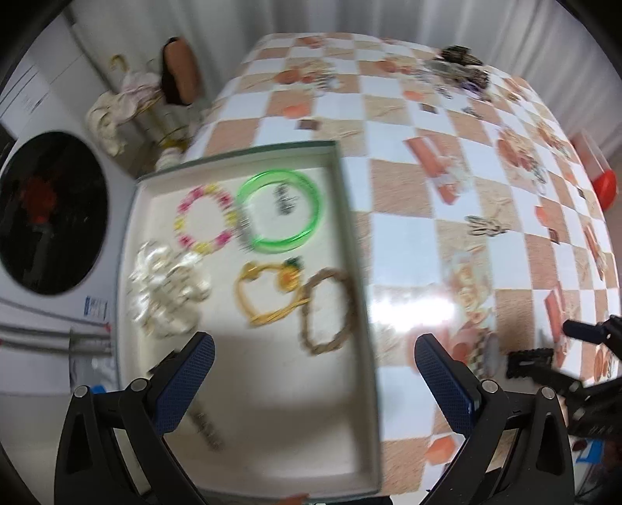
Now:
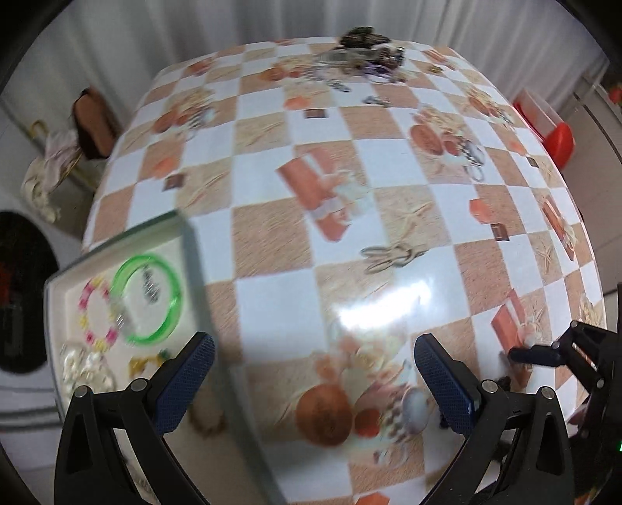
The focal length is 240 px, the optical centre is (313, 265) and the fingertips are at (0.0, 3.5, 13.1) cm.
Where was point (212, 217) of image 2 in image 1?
[350, 160]
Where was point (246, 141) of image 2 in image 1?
[375, 112]
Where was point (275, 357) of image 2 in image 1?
[400, 281]
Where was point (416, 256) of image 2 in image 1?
[501, 232]
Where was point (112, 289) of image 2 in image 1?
[238, 195]
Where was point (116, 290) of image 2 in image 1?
[241, 197]
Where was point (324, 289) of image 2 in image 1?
[440, 237]
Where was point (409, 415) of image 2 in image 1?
[487, 357]
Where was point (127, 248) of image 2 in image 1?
[260, 164]
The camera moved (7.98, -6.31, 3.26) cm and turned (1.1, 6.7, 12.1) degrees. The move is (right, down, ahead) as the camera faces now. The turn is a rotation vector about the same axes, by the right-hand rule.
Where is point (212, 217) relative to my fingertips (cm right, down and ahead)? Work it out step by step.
In image 1: (350, 160)
Lens distortion: too large to triangulate
Estimated depth ~ 20.1 cm
Right of the camera ~ -9.2 cm
Down from the camera ~ -4.4 cm
From the fingertips = (right, down, depth) - fingertips = (-9.2, -4.4, 20.1) - (0.0, 3.5, 13.1) = (-9.2, -7.9, 7.0) cm
Between the fingers? no
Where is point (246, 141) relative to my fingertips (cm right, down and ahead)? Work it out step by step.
In image 1: (375, 112)
Lens distortion: too large to triangulate
Estimated depth ~ 23.0 cm
Right of the camera ~ -7.3 cm
Down from the camera ~ -13.5 cm
From the fingertips = (right, down, depth) - fingertips = (-7.3, -13.5, 23.0) - (0.0, 3.5, 13.1) = (-7.3, -17.0, 9.9) cm
Between the fingers? no
